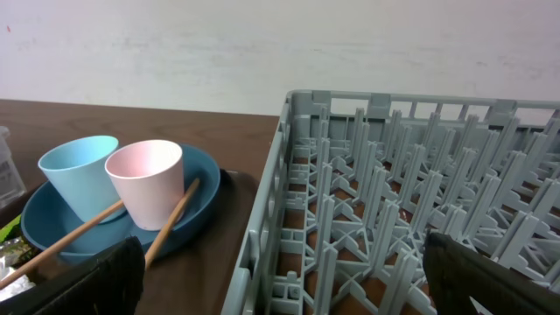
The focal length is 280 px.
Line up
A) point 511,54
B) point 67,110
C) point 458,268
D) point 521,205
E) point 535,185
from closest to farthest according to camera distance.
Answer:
1. point 458,268
2. point 521,205
3. point 535,185
4. point 511,54
5. point 67,110

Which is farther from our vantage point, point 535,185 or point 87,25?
point 87,25

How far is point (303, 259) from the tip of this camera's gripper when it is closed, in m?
0.197

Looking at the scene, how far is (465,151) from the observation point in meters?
0.322

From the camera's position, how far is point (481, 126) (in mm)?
424

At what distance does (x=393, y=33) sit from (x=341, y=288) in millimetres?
460

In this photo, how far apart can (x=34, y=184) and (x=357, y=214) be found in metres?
0.456

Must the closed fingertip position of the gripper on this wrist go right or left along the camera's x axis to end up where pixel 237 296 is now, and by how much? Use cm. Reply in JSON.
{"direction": "left", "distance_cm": 2.2}

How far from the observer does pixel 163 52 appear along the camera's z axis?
0.591 m

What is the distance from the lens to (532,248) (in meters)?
0.295

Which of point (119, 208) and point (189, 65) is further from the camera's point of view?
point (189, 65)

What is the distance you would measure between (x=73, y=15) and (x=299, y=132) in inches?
20.90

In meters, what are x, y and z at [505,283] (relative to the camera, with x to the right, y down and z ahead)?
(0.052, 0.029, 0.064)

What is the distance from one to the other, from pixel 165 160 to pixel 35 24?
55.2 cm

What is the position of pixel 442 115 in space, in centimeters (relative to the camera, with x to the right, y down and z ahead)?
(29.0, -7.3, 49.7)

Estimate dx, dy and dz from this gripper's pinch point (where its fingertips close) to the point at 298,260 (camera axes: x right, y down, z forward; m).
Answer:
(0.022, 0.070, 0.192)

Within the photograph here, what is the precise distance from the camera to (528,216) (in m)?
0.230

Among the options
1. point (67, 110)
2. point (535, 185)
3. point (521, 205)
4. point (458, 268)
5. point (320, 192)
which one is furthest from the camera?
point (67, 110)

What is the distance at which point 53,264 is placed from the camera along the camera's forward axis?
286 mm

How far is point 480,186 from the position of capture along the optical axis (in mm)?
287

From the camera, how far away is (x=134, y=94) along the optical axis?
0.651m

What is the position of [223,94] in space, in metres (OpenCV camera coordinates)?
(-0.118, -0.134, 0.621)

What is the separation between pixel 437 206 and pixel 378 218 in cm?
9.9

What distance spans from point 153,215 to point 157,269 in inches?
2.16

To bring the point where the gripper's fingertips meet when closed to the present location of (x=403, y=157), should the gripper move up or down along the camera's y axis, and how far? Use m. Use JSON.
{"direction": "up", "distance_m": 0.034}

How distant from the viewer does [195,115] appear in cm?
62.4

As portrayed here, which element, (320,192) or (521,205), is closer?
(320,192)
